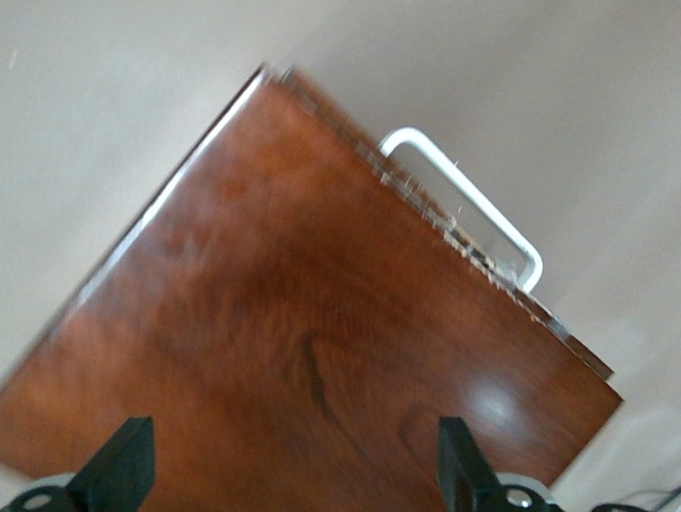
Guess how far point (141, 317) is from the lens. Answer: About 25.9 cm from the camera.
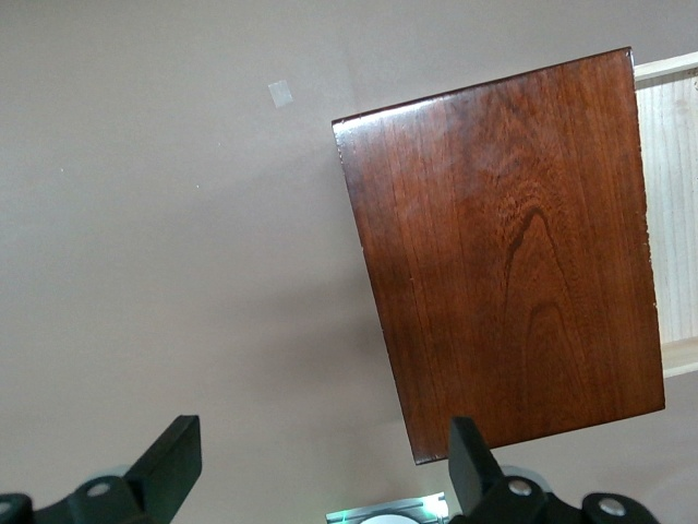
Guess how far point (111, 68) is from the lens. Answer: About 54.1 cm from the camera.
